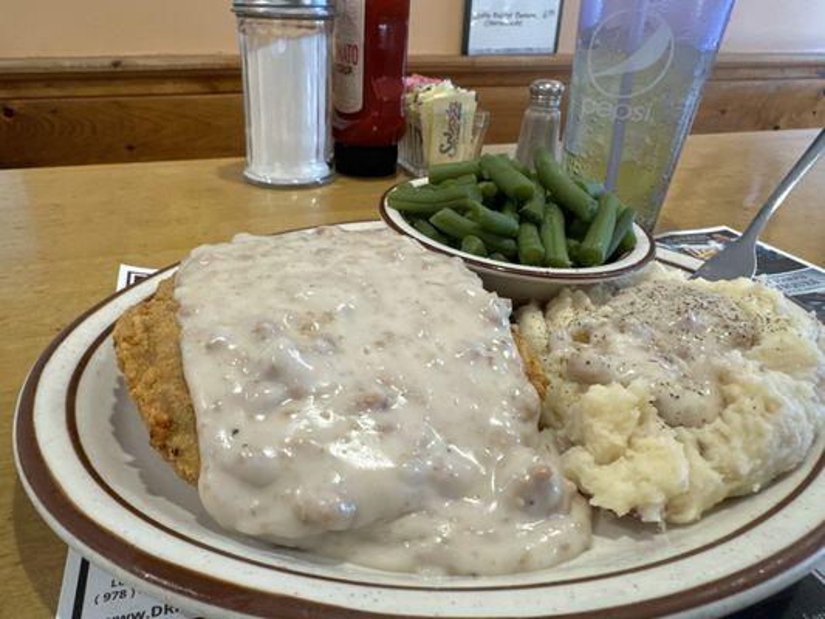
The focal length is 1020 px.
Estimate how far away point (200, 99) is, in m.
0.84
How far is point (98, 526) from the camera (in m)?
0.30
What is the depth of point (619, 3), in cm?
49.9
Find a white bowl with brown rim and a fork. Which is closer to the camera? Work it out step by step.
White bowl with brown rim: pixel (523, 274), depth ≈ 42.1 cm
Fork: pixel (748, 240), depth ≈ 50.6 cm
Comparison: 42.1 < 50.6
Closer to the camera: white bowl with brown rim
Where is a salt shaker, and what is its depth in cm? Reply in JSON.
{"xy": [540, 121], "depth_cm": 59.9}
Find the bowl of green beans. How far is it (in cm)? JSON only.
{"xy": [519, 223], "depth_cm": 45.4}
